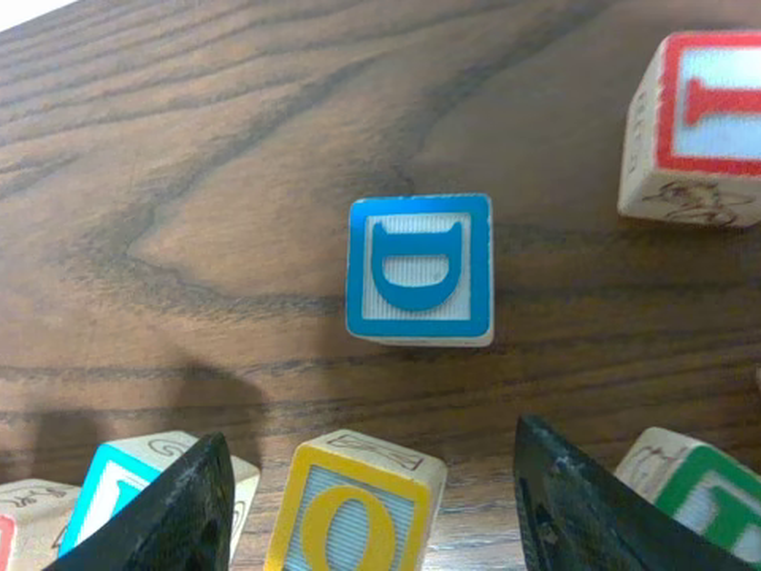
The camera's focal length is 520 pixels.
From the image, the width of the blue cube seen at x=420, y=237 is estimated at 3.0 cm.
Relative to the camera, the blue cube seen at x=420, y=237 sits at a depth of 10.8 cm.
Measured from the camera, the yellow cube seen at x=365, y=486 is 10.2 cm away.
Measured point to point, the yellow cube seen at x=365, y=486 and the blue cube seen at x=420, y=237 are 5.2 cm apart.
